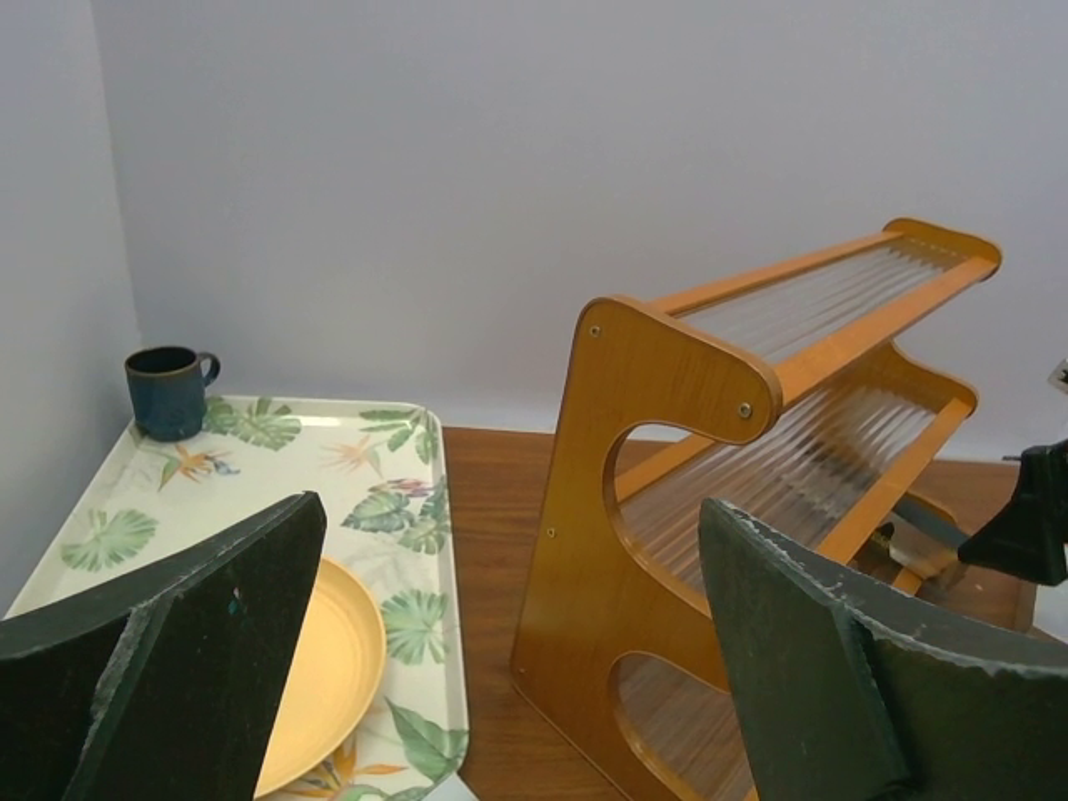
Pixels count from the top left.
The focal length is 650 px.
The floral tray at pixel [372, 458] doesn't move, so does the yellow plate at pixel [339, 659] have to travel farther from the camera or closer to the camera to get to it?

farther

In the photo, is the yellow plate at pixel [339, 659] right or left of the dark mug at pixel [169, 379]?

right

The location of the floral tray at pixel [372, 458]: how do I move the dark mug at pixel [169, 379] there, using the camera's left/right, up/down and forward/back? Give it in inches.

right by 6.9, down by 3.1 and forward by 2.5

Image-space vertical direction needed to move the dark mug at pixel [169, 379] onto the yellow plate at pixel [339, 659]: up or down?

down

